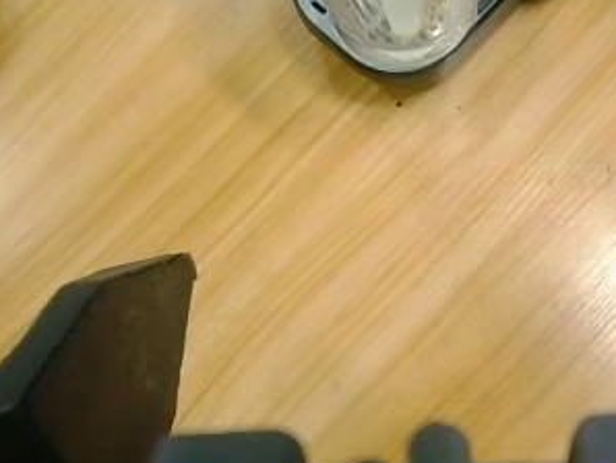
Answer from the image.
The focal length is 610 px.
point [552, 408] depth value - 24.4 cm
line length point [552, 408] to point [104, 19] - 27.9 cm
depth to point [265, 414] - 26.7 cm
